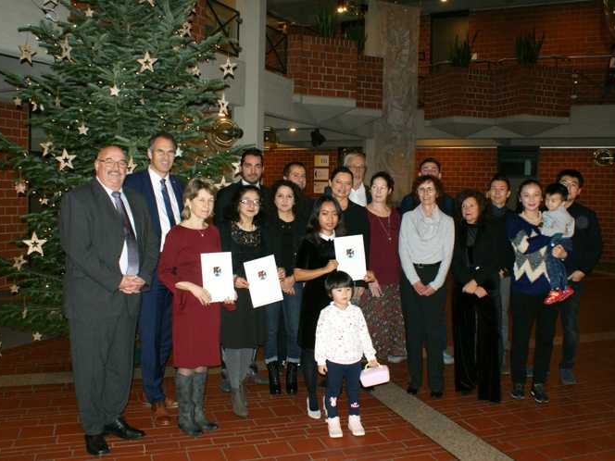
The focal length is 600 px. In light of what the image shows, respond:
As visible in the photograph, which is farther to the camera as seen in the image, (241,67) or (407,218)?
(241,67)

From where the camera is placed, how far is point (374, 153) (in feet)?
44.0

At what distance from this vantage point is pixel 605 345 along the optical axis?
7.22 m

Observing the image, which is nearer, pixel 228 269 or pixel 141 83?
pixel 228 269

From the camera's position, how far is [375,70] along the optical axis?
1240cm

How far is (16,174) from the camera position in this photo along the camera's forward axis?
18.0 feet

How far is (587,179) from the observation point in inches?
639

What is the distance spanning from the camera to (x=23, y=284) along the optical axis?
547cm

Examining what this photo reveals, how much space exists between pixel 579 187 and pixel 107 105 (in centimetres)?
431

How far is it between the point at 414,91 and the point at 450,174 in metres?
5.07

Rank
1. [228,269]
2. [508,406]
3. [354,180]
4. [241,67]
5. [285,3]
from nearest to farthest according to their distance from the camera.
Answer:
[228,269]
[508,406]
[354,180]
[241,67]
[285,3]

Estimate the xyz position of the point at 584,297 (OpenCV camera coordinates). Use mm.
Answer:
(5059, 1224, 10891)

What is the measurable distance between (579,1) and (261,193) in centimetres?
1474

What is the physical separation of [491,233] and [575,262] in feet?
3.45

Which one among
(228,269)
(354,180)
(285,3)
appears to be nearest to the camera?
(228,269)

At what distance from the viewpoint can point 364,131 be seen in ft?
44.1

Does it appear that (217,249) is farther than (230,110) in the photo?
No

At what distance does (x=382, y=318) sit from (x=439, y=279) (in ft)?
2.87

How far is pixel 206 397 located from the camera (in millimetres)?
5103

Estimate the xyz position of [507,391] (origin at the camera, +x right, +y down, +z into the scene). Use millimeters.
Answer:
(1797, 1446, 5380)

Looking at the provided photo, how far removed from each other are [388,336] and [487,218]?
1.52 metres

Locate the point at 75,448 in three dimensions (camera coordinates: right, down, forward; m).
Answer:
(-1.54, 1.45, 4.00)

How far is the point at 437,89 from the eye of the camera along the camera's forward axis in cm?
1450
